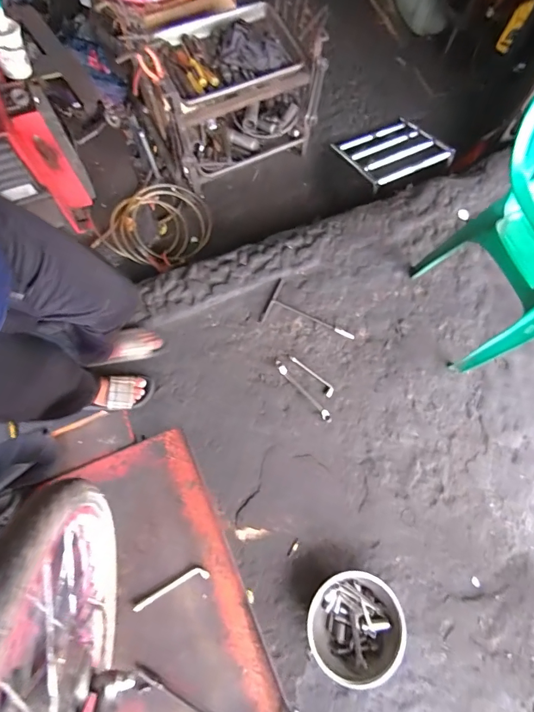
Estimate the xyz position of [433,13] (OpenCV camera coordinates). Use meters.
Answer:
(0.802, -1.653, 1.823)

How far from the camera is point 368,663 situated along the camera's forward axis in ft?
3.44

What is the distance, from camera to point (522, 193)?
34.40 inches

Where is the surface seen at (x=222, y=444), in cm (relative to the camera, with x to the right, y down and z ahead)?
(-14.5, 28.9, 125.4)

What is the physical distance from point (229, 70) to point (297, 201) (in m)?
0.55

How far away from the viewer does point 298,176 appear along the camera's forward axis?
1681 millimetres

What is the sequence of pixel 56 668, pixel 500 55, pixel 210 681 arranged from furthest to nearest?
pixel 500 55
pixel 210 681
pixel 56 668

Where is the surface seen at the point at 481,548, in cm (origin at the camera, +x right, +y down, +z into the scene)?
(67.3, 60.6, 120.2)

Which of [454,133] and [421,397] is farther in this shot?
[454,133]

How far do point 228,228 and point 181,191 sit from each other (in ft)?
0.82

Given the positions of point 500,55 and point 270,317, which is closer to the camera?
point 270,317

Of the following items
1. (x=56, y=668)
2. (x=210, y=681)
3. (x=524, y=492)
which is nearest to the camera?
(x=56, y=668)

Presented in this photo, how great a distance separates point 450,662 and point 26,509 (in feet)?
4.13

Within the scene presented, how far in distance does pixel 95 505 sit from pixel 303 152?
1636 millimetres

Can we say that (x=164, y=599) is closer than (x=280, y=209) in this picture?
Yes

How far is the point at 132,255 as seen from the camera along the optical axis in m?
1.52

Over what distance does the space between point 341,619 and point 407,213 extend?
1407 mm

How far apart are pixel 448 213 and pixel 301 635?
1.55 m

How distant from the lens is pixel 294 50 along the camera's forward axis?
137.8cm

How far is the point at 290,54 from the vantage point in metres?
1.38

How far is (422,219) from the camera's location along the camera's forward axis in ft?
4.85

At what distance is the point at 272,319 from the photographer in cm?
137.9

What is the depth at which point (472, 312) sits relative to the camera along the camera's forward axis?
4.610 feet
